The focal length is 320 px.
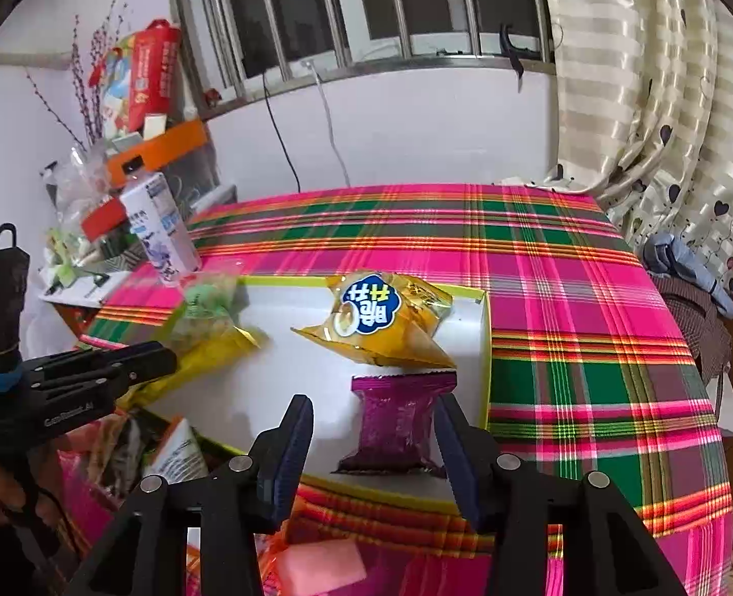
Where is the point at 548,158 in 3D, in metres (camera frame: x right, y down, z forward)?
(0.382, -0.304, 0.541)

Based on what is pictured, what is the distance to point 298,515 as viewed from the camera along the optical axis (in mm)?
147

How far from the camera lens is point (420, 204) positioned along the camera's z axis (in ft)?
1.415

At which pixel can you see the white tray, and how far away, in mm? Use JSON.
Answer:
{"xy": [280, 377], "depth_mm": 227}

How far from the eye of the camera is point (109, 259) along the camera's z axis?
484mm

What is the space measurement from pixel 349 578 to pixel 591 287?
306 mm

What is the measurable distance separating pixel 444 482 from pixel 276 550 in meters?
0.099

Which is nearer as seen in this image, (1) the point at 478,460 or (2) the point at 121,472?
(1) the point at 478,460

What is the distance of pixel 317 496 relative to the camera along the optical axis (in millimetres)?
156

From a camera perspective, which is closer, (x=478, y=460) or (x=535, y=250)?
(x=478, y=460)

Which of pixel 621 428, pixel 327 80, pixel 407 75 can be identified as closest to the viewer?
pixel 621 428

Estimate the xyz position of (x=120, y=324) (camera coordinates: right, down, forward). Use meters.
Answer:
(-0.344, 0.030, 0.341)

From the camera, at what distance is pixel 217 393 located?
8.78 inches

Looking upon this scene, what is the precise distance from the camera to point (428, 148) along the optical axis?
61.7 cm

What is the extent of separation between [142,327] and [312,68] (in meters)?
0.639

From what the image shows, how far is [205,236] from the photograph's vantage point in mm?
495

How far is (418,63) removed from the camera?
0.502 metres

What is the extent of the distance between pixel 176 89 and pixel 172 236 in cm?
59.6
